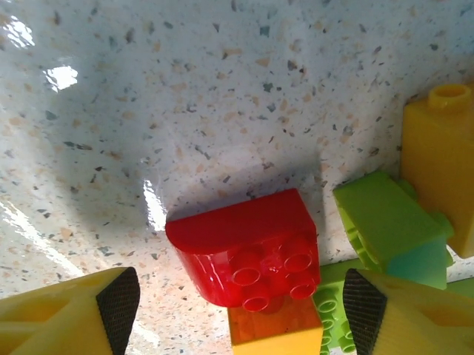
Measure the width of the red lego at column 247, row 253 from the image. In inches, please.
Approx. 1.7 inches.
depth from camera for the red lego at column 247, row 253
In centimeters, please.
Approx. 8.7 centimeters.
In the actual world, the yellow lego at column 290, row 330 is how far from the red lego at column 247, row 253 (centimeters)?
Approx. 3.4 centimeters.
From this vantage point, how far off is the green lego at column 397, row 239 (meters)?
Approx. 0.085 meters.
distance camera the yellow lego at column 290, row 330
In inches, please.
Approx. 3.8 inches.
